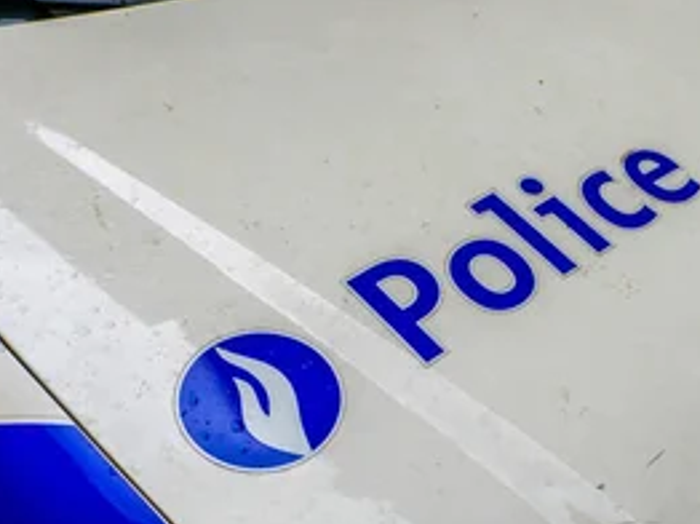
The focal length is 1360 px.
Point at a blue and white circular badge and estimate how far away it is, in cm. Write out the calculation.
Location: (260, 402)
Edge pixels: (177, 402), (343, 399)
Apparent size = √((343 − 177)² + (402 − 399)²) = 166 px
Actual size ≈ 16.4 cm
Distance = focal length × actual size / apparent size = 1360 × 16.4 / 166 = 134.4 cm
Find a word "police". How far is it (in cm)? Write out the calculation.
Location: (543, 239)
Edge pixels: (378, 314), (682, 169)
Apparent size = √((682 − 378)² + (314 − 169)²) = 337 px
Actual size ≈ 37.1 cm
Distance = focal length × actual size / apparent size = 1360 × 37.1 / 337 = 149.7 cm
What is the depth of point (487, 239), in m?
1.509
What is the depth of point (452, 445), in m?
1.349
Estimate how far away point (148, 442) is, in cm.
130.8
